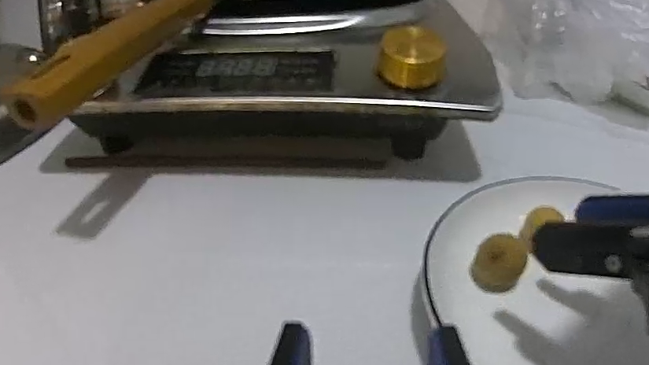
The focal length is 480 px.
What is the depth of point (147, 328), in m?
0.206
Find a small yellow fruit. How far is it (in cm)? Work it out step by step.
Pixel: (502, 256)
Edges: (476, 253), (523, 272)
Size in the image = sqrt((523 - 476)^2 + (272 - 253)^2) = 51 px
Real size: about 2.3 cm
Distance from the camera = focal length * real size / size in the image = 480 * 2.3 / 51 = 21.6 cm
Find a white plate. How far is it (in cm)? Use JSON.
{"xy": [572, 345], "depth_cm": 19.8}
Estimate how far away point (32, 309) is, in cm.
20.7
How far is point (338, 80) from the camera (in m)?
0.281
